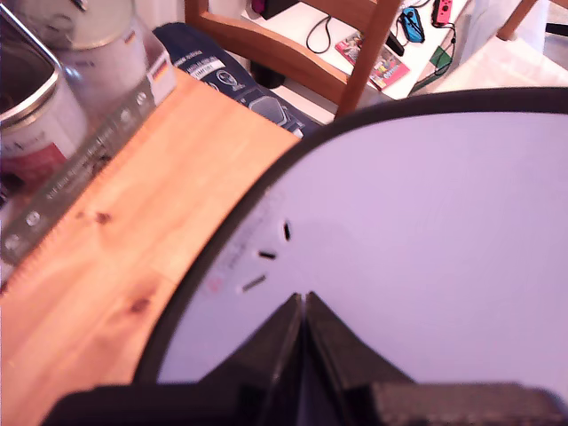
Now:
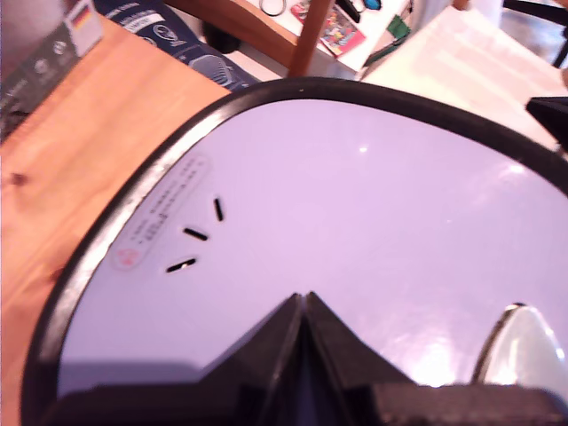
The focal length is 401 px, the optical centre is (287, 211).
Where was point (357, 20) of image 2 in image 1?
[400, 54]
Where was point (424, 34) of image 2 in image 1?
[470, 65]
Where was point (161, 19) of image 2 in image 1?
[223, 65]
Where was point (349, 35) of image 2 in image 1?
[393, 68]
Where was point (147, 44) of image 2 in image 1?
[213, 91]
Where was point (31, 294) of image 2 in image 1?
[114, 324]
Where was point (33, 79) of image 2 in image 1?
[118, 127]
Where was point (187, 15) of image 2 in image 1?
[239, 57]
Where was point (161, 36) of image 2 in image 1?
[223, 82]
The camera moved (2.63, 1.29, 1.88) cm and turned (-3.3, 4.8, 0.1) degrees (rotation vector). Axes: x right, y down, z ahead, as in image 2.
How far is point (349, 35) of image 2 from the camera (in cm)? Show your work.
Match in image 1: (393, 68)
Lens distortion: small
With the camera's turn undone = (393, 68) rotated by (3.3, -4.8, -0.1) degrees = (359, 44)
Shift in x = 359 - 349 = 10 px
Pixels from centre = 359 - 287 = 72 px
Depth = (focal length × move right - pixels from centre × move ahead) / shift = (401 × 2.63 - 72 × 1.88) / 10 = (1054.63 - 135.36) / 10 = 919.27 / 10 = 91.9 cm
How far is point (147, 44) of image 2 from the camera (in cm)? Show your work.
Match in image 1: (213, 91)
Lens distortion: small
With the camera's turn undone = (213, 91) rotated by (3.3, -4.8, -0.1) degrees = (176, 63)
Shift in x = 176 - 147 = 29 px
Pixels from centre = 176 - 287 = -111 px
Depth = (focal length × move right - pixels from centre × move ahead) / shift = (401 × 2.63 - (-111) × 1.88) / 29 = (1054.63 - (-208.68)) / 29 = 1263.31 / 29 = 43.6 cm
